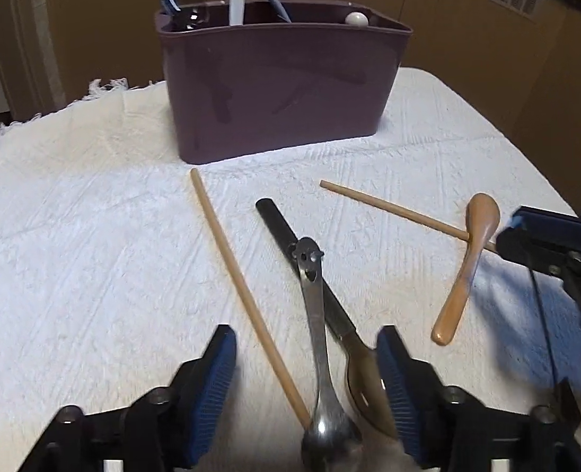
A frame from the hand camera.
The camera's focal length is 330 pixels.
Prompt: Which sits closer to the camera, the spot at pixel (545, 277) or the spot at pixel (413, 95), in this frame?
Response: The spot at pixel (545, 277)

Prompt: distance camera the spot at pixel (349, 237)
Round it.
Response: 8 inches

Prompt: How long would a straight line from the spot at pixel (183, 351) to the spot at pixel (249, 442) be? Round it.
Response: 2 inches

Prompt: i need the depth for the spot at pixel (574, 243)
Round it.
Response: 4 inches

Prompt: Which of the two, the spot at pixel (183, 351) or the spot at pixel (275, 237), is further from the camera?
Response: The spot at pixel (275, 237)

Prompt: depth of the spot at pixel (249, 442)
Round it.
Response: 5 inches

